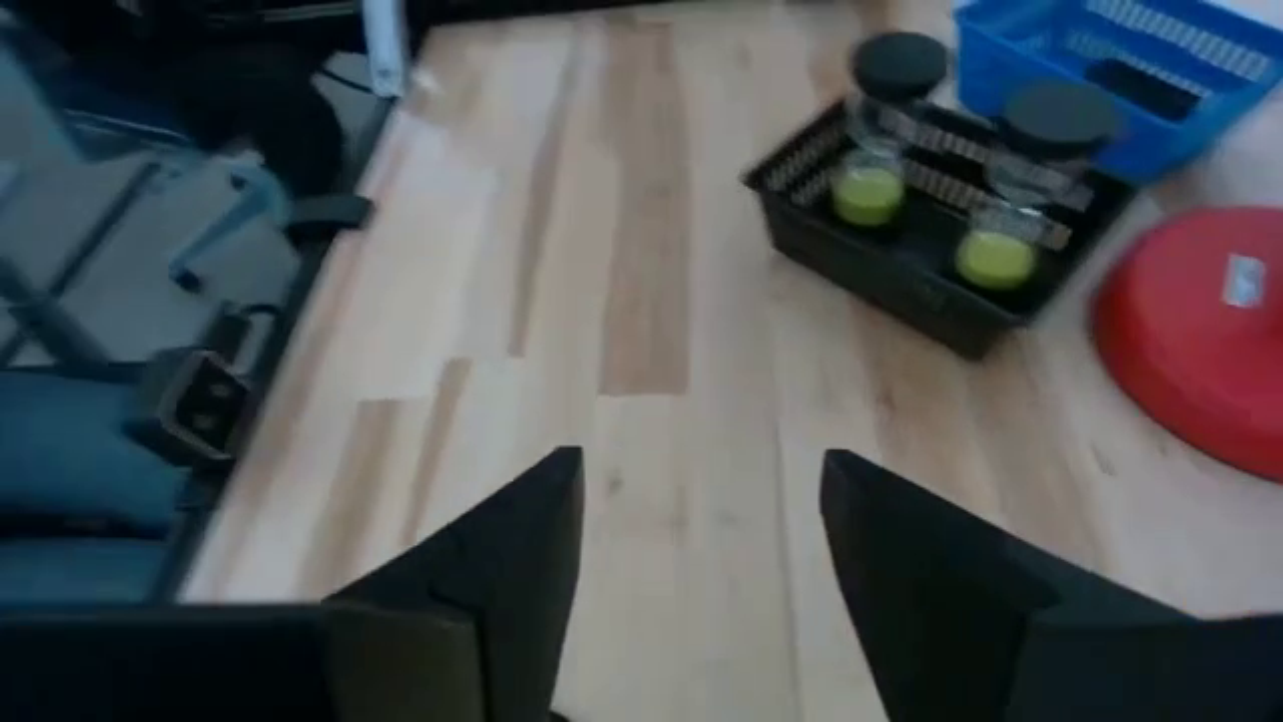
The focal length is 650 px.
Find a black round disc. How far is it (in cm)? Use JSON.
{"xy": [897, 59], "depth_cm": 30.4}
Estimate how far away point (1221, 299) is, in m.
0.293
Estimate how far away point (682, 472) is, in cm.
30.5
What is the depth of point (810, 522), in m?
0.284
